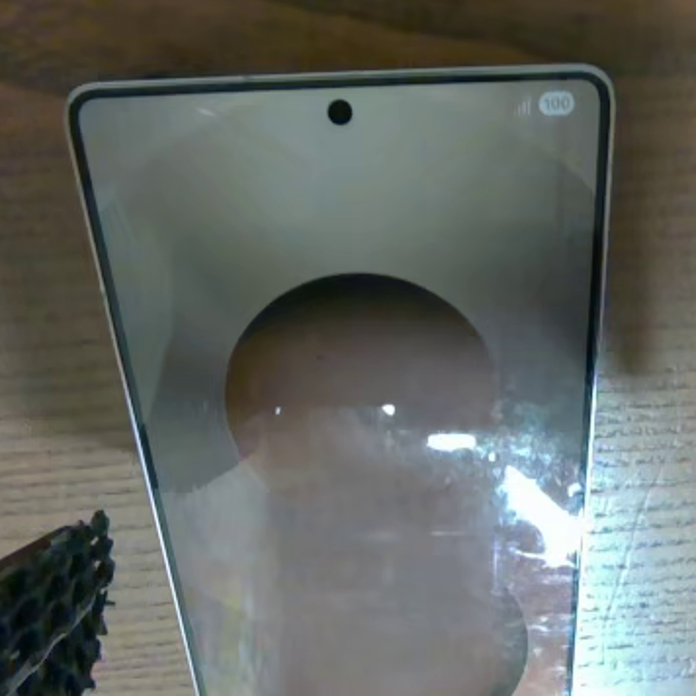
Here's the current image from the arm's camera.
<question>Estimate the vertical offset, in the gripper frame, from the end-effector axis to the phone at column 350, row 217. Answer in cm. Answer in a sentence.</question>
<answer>Move 4.7 cm up.</answer>
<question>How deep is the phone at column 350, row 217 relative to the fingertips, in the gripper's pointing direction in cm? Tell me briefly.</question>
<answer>Around 2.4 cm forward.</answer>
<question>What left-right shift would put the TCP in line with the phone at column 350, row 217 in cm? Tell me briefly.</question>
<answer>Just about 1.1 cm to the left.</answer>
